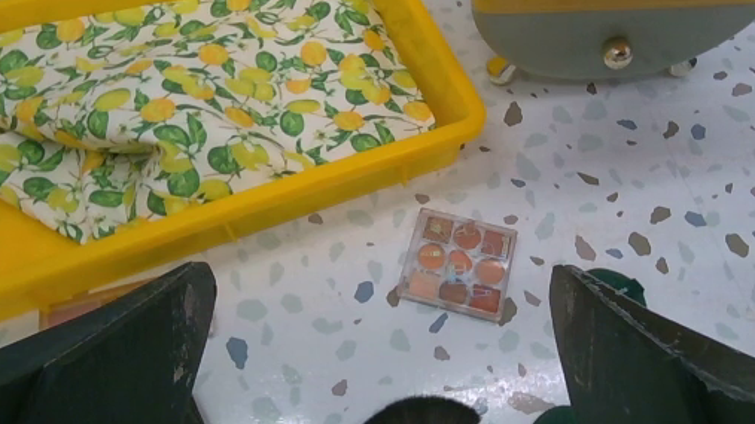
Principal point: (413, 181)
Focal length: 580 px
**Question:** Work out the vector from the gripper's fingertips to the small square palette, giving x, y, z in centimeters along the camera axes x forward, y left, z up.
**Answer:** [24.4, -3.8, -3.0]

